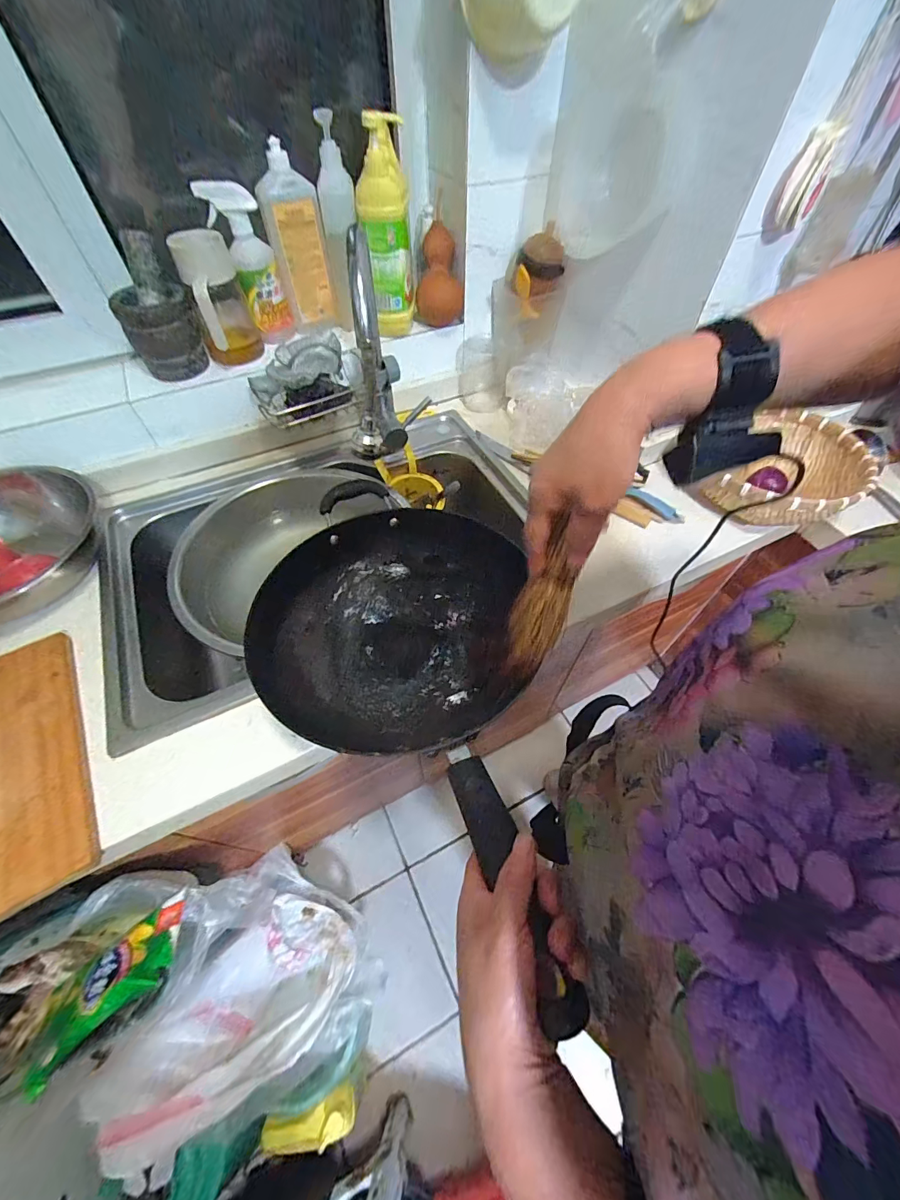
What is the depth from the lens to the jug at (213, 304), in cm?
67.7
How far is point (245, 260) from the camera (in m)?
0.67
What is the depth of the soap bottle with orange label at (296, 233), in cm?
71.6
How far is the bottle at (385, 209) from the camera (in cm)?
68.5
